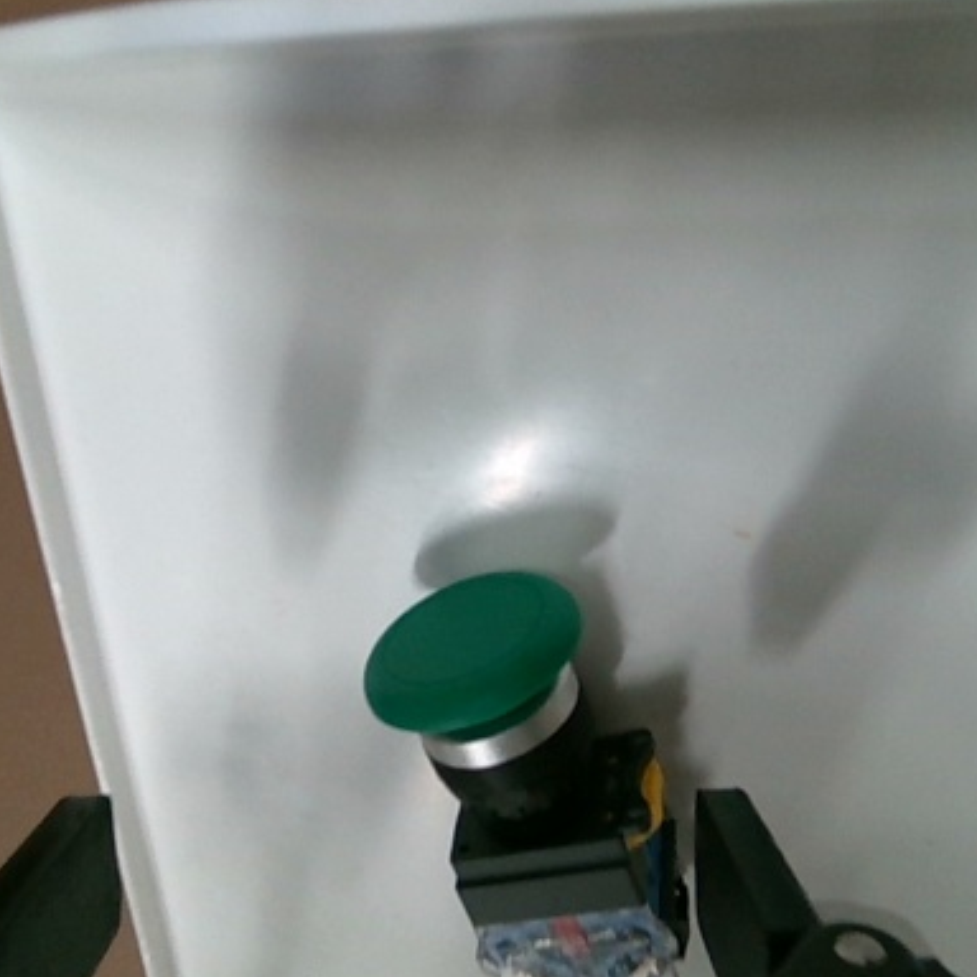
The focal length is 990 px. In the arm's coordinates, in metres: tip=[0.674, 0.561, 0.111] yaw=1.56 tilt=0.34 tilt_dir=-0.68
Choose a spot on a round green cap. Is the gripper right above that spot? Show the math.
Round green cap: pixel (479, 652)
Going straight down, the gripper lands at: (422, 770)
Gap right in the image: about 0.010 m
Gap up in the image: about 0.023 m
Image right, in the arm's axes = (cos(yaw), sin(yaw)) = (cos(1.56), sin(1.56)) = (0.011, 1.000)
Image up, in the arm's axes = (-sin(yaw), cos(yaw)) = (-1.000, 0.011)
Move = gap right * image right + gap up * image up = 0.010 * (0.011, 1.000) + 0.023 * (-1.000, 0.011) = (-0.023, 0.010) m
New position = tip + move = (0.674, 0.561) + (-0.023, 0.010) = (0.651, 0.571) m
Distance to move = sqrt((-0.023)^2 + 0.010^2) = 0.025 m
Lined up (within 0.02 m)? 0.025 >= 0.02, so no
